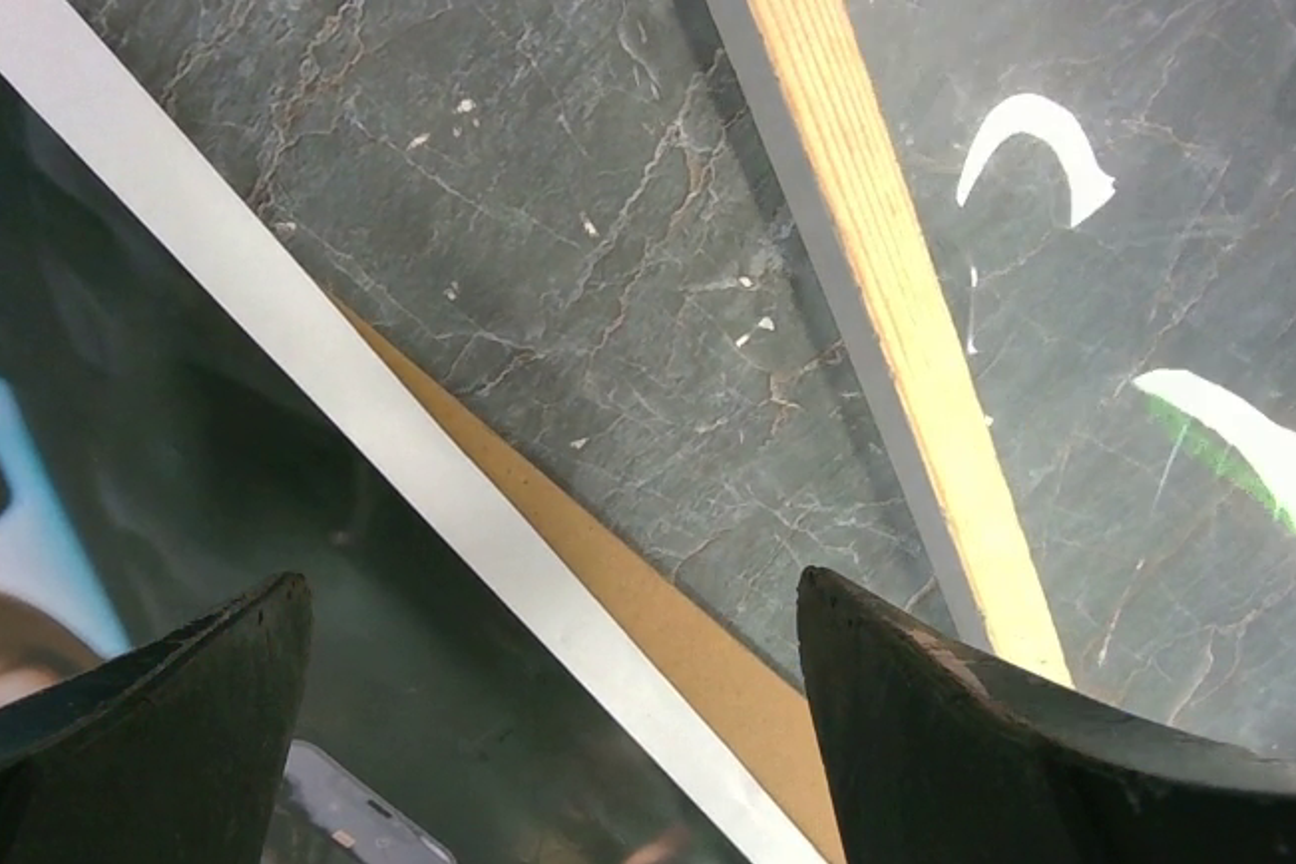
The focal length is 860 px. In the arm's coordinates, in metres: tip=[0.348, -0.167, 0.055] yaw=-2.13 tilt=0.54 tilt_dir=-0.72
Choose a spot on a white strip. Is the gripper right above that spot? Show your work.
White strip: at (34, 38)
Where the gripper would land: (532, 498)
Error right in the picture ~ -0.083 m
Error up in the picture ~ 0.090 m
Picture right, in the arm's axes = (cos(yaw), sin(yaw)) = (cos(-2.13), sin(-2.13)) = (-0.531, -0.848)
Picture up, in the arm's axes = (-sin(yaw), cos(yaw)) = (0.848, -0.531)
Move = error right * picture right + error up * picture up = -0.083 * (-0.531, -0.848) + 0.090 * (0.848, -0.531) = (0.120, 0.023) m
Target = tip + move = (0.348, -0.167) + (0.120, 0.023) = (0.468, -0.144) m
Distance to move = sqrt(0.120**2 + 0.023**2) = 0.122 m
Lined up (within 0.02 m)? 0.122 >= 0.02, so no
